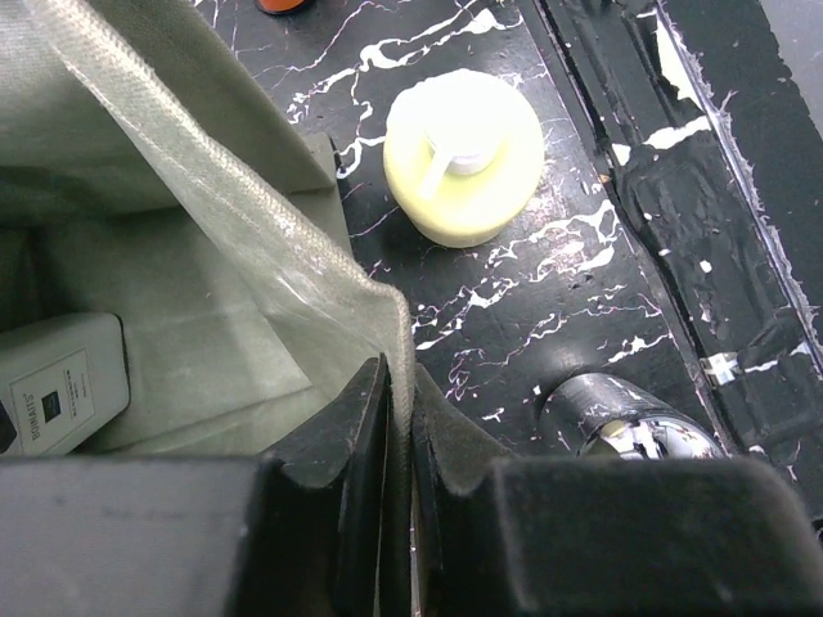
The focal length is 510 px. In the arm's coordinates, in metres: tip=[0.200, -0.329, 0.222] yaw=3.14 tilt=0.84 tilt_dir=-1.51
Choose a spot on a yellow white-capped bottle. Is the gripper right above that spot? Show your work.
Yellow white-capped bottle: pixel (464, 135)
Where the gripper would land: (424, 329)
Offset right in the image ≈ 0.022 m
Offset up in the image ≈ 0.082 m
Image right, in the arm's axes = (cos(yaw), sin(yaw)) = (cos(3.14), sin(3.14)) = (-1.000, 0.002)
Image up, in the arm's axes = (-sin(yaw), cos(yaw)) = (-0.002, -1.000)
Move = offset right · image right + offset up · image up = 0.022 · (-1.000, 0.002) + 0.082 · (-0.002, -1.000) = (-0.022, -0.082) m
Target = tip + move = (0.200, -0.329) + (-0.022, -0.082) = (0.178, -0.411) m
Length of the move = √((-0.022)² + (-0.082)²) = 0.085 m
Lined up (within 0.02 m)? 0.085 ≥ 0.02, so no
